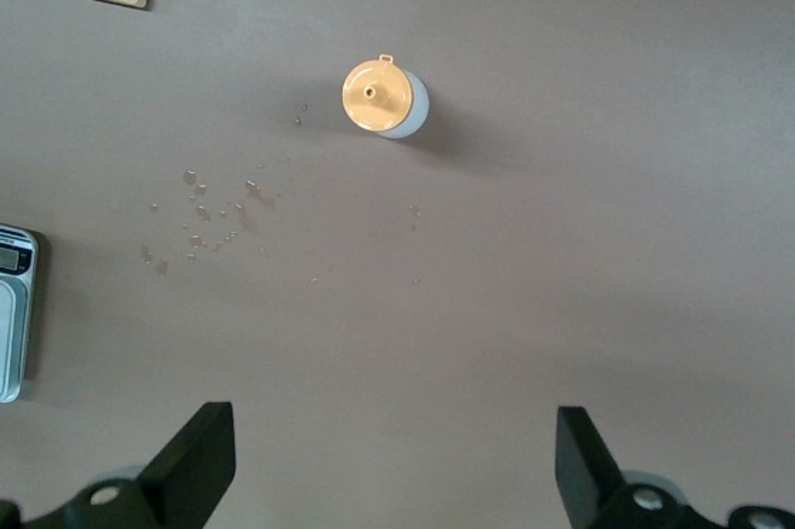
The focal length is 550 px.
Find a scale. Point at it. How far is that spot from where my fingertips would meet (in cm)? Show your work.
Where the fingertips would meet: at (399, 417), depth: about 16.4 cm
Scale: at (7, 249), depth: about 58.8 cm
Forward = object depth - fingertip depth = 58.8 - 16.4 = 42.4 cm
Right of the fingertips: about -45.2 cm
Down from the fingertips: about -2.5 cm
Total distance = sqrt(forward^2 + right^2 + down^2) = sqrt(42.4^2 + (-45.2)^2 + (-2.5)^2) = 62.0 cm
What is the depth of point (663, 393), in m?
0.612
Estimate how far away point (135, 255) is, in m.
0.607
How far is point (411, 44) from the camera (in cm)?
56.3
